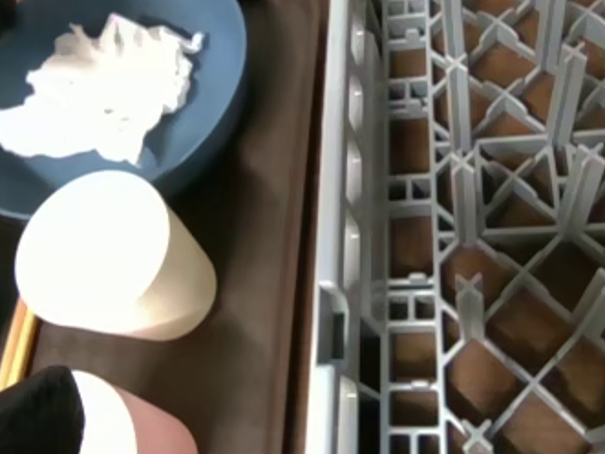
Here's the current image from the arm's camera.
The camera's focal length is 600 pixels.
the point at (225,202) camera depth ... 373 mm
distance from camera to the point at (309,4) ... 415 mm
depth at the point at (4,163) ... 409 mm
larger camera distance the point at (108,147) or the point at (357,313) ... the point at (108,147)
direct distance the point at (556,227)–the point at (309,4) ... 234 mm
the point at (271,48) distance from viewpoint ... 411 mm
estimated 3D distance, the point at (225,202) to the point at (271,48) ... 118 mm
